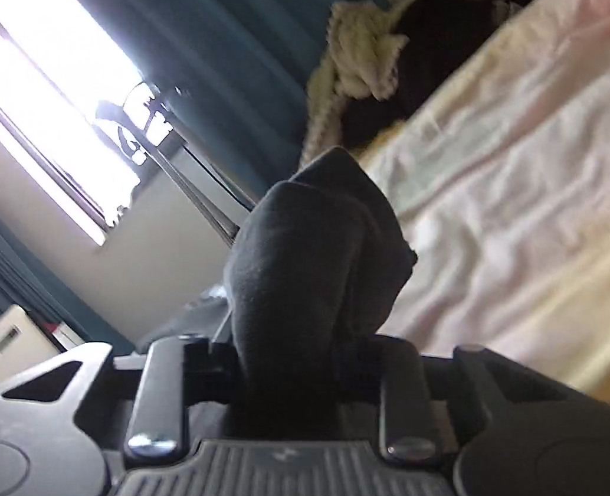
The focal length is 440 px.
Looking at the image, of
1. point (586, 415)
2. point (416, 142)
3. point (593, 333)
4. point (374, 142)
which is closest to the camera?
point (586, 415)

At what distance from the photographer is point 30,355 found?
115.4cm

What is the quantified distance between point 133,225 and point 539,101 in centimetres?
166.0

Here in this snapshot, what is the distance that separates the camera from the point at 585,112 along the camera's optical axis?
0.244m

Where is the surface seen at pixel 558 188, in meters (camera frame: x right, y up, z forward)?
(0.153, 0.033, 0.231)

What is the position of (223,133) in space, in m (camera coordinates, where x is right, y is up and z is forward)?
(-0.277, 0.389, 1.442)

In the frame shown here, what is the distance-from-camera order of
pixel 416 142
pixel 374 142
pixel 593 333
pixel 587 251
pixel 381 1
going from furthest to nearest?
1. pixel 381 1
2. pixel 374 142
3. pixel 416 142
4. pixel 587 251
5. pixel 593 333

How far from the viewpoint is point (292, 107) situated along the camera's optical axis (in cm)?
145.6

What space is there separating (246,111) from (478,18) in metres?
0.829

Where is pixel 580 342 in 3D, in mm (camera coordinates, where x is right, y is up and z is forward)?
(109, -39, 146)

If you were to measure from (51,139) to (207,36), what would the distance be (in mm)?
880

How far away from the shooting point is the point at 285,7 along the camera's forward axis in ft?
4.317

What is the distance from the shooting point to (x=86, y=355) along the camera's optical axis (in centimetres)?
8.1

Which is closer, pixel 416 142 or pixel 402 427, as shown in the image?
pixel 402 427

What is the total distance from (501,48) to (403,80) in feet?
2.096

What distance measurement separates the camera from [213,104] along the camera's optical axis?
1422mm

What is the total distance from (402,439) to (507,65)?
0.394 m

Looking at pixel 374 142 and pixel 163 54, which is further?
pixel 163 54

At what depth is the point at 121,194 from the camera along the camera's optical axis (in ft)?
5.812

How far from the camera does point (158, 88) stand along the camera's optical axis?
1110 millimetres

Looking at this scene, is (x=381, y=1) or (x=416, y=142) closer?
(x=416, y=142)

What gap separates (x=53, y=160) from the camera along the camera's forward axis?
5.549 feet

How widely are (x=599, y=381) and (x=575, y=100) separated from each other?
0.726ft
